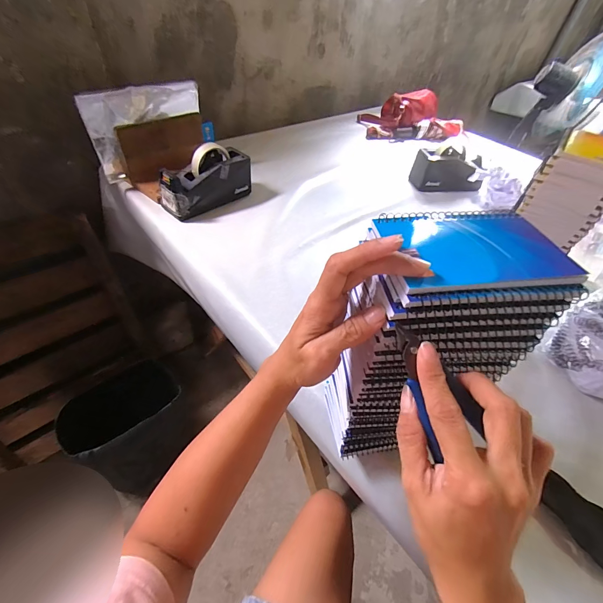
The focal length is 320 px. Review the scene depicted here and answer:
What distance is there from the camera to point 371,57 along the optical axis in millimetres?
1249

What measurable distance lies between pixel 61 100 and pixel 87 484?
3.813 feet

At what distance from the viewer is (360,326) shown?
222mm

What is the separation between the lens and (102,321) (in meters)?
1.036

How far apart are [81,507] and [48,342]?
0.591 m

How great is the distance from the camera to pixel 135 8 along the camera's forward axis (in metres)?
0.743

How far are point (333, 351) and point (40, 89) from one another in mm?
902

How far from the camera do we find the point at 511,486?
174 millimetres

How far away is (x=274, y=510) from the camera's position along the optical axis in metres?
1.035

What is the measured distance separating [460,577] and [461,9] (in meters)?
1.960

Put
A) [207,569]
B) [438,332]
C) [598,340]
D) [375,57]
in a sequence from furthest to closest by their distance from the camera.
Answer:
[375,57]
[207,569]
[598,340]
[438,332]

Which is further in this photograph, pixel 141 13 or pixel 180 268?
pixel 141 13

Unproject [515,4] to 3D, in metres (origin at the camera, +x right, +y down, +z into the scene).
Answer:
(1.055, -1.464, 1.582)

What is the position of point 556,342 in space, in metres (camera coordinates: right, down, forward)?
(0.423, 0.067, 0.532)

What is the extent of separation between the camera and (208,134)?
0.833 metres

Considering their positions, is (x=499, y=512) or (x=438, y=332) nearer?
(x=499, y=512)

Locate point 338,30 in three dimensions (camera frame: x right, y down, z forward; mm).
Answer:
(128, -923, 1095)

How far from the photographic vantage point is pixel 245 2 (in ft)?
2.880

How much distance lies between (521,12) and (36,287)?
2.471 meters

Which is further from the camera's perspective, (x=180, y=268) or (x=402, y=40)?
(x=402, y=40)

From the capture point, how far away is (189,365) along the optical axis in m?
1.300

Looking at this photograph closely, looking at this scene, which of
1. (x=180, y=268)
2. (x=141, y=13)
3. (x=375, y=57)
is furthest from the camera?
(x=375, y=57)

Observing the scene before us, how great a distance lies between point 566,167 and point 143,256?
0.957 m
